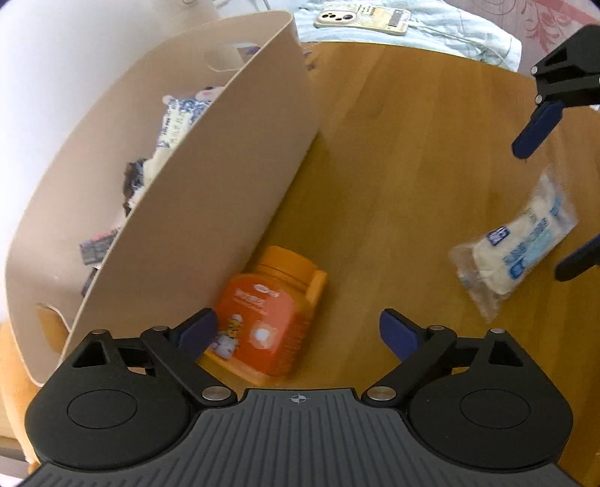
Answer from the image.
closer one (the point at (x=129, y=357), the point at (x=184, y=411)) ... the point at (x=184, y=411)
closest to lens, the point at (x=437, y=336) or the point at (x=504, y=381) ... the point at (x=504, y=381)
the point at (x=125, y=395) distance from lens ... 52 mm
depth of the point at (x=329, y=469) ... 38 mm
depth to the point at (x=138, y=360) ... 86 mm
the point at (x=329, y=469) ↔ the point at (x=504, y=381) distance ... 52 mm
